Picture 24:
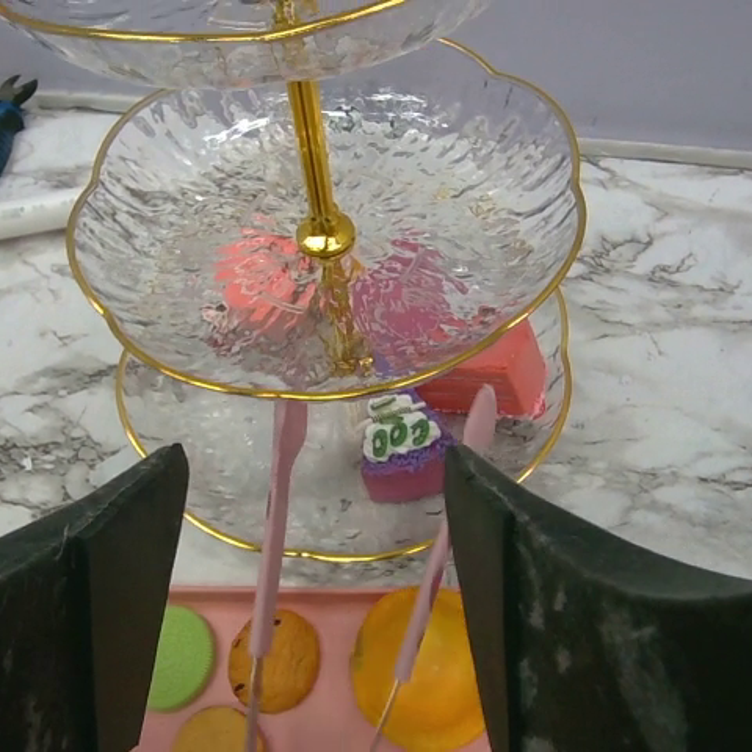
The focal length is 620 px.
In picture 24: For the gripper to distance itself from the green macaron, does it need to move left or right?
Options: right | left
right

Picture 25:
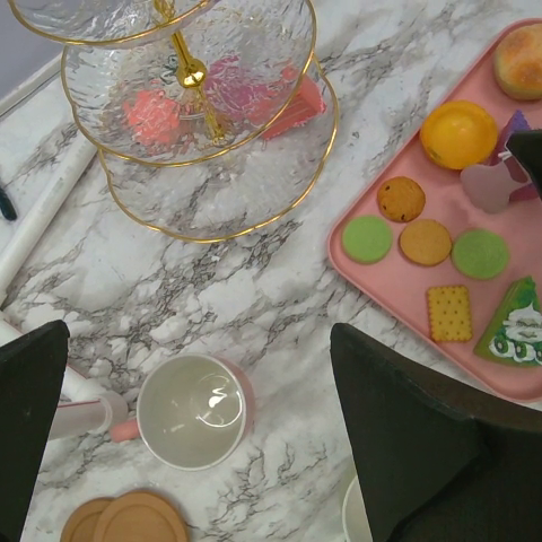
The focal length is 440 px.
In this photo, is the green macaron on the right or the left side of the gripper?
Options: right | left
right

